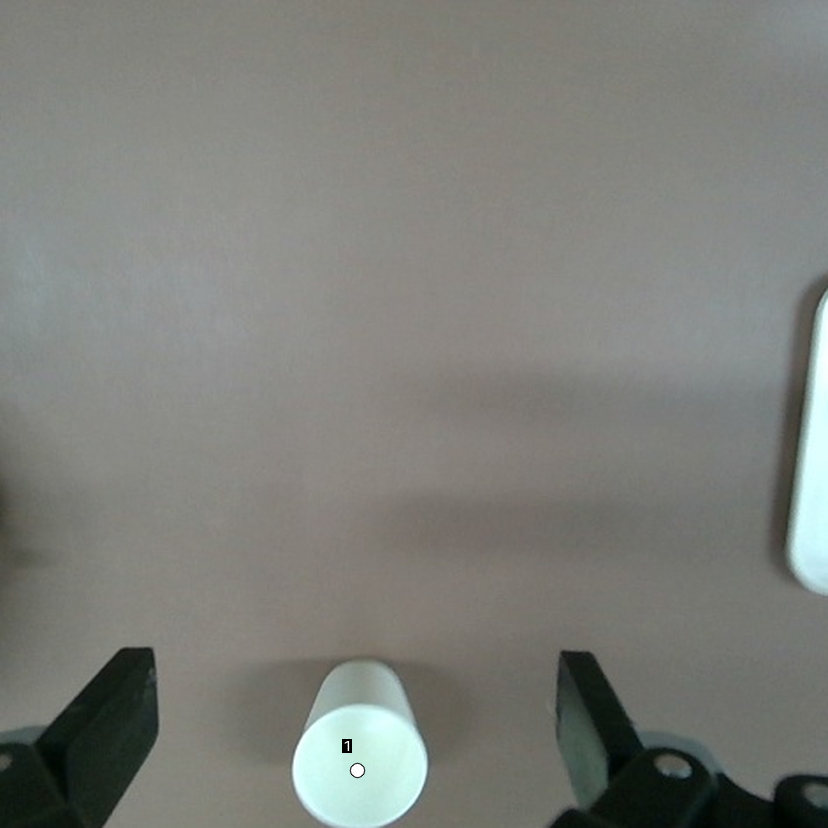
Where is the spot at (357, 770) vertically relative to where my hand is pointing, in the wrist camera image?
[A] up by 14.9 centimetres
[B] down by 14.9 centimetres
B

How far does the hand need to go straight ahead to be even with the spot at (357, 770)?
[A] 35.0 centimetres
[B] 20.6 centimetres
B

